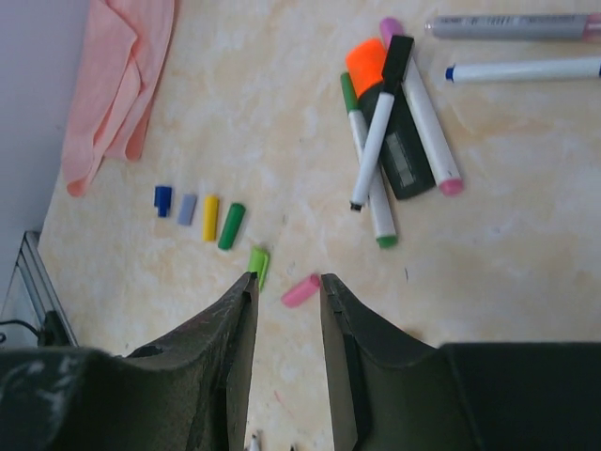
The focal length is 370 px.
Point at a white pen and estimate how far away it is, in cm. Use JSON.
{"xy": [439, 155], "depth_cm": 20.6}
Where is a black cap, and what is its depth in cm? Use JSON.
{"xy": [401, 44], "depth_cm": 20.9}
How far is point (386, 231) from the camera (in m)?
0.223
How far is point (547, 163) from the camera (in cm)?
18.3
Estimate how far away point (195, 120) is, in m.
0.373
